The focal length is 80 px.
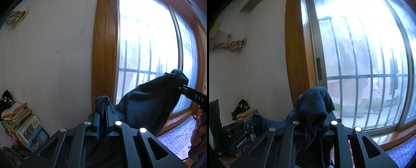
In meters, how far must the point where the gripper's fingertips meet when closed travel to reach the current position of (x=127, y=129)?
0.069

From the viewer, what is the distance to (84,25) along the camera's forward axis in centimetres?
27.7

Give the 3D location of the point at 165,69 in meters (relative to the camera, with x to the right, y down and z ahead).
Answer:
(0.622, -0.174, 0.600)

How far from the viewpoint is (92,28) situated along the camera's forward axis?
284 mm

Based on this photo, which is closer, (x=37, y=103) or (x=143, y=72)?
(x=37, y=103)

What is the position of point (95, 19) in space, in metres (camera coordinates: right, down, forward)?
(-0.035, -0.299, 0.260)

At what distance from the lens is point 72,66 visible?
0.326 meters

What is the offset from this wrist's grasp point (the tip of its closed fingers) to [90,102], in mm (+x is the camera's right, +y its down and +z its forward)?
(-66, 40, 251)

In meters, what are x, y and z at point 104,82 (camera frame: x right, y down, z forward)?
(0.005, -0.021, 0.338)

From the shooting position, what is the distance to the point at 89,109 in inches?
15.43

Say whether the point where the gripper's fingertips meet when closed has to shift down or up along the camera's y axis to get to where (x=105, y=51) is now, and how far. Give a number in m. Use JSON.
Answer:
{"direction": "up", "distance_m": 0.182}

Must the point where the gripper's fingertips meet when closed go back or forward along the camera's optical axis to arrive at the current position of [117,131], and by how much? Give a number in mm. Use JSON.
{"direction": "back", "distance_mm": 62}

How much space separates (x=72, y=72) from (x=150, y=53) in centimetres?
62.5

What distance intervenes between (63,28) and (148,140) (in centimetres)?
45.2

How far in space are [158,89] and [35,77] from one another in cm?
51.6

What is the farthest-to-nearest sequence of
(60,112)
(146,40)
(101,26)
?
(146,40) → (60,112) → (101,26)

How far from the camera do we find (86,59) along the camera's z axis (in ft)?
1.063

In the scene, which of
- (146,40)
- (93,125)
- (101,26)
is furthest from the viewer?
(146,40)

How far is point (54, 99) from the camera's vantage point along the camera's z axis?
358 millimetres

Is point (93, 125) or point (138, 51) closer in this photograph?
point (93, 125)

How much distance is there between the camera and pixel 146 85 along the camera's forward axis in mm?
176

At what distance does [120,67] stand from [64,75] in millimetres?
376

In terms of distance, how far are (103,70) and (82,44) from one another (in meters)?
0.146

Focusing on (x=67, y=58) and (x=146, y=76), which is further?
(x=146, y=76)

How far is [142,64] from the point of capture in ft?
1.845

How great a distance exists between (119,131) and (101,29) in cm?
35.8

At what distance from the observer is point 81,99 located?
37.4 centimetres
